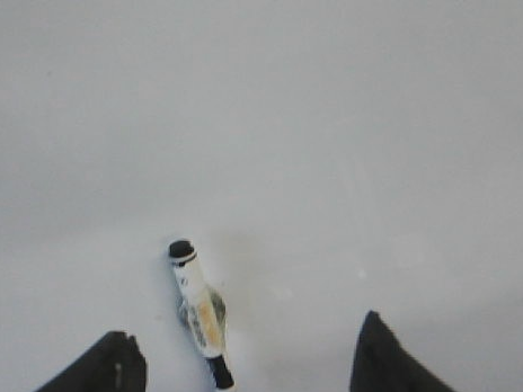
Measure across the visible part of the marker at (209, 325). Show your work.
Actual size ≈ 2.2 cm
Edge pixels: (191, 334), (224, 319)
Size in pixels = √((224 - 191)² + (334 - 319)²) = 36 px
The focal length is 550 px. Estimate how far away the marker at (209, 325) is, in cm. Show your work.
Depth = focal length × actual size / size in pixels = 550 × 2.2 / 36 = 33.6 cm
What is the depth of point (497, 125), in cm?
33.8
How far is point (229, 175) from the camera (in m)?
0.320
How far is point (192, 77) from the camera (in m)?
0.291
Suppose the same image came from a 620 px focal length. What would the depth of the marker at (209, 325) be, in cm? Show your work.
Depth = focal length × actual size / size in pixels = 620 × 2.2 / 36 = 37.9 cm
